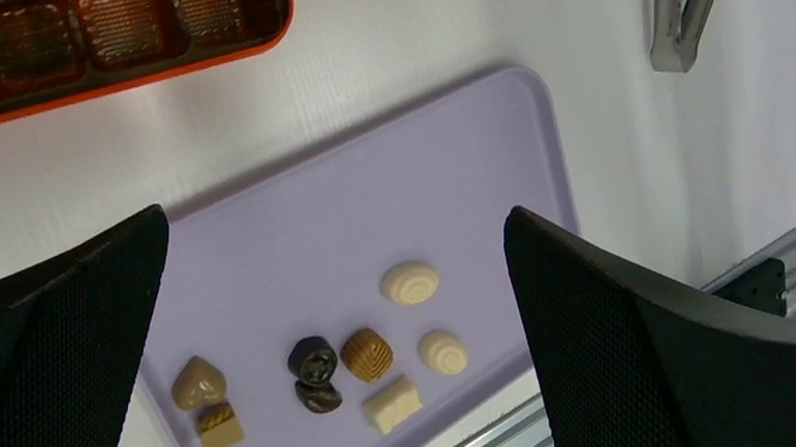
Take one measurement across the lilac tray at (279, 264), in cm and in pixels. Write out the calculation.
True span ≈ 30.7 cm
Opposite edges: (157, 407), (571, 206)
Span in the image = √((571 − 157)² + (407 − 206)²) = 460 px
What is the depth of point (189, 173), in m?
0.295
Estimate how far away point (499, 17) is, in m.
0.366
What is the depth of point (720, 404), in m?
0.065
